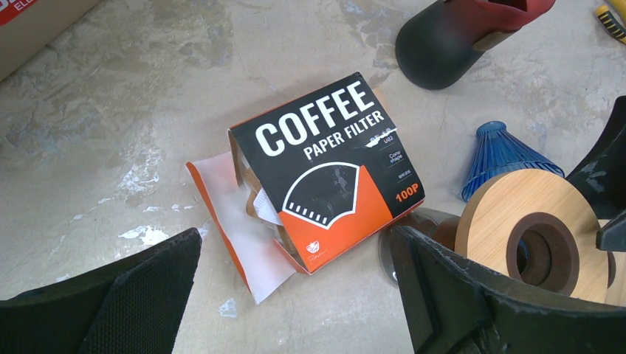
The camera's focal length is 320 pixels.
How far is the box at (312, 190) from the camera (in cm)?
26.2
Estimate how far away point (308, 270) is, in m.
0.25
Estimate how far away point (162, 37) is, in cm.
29.7
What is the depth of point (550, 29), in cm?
44.2
